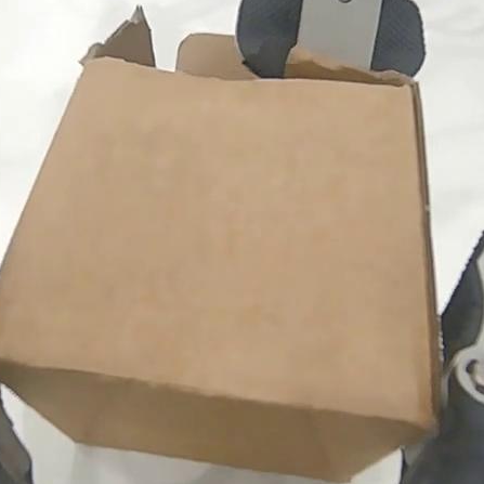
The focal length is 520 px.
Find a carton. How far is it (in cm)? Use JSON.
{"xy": [223, 239], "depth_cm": 9.8}
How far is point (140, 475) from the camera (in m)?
0.149
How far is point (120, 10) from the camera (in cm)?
27.4
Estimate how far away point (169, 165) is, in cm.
10.8
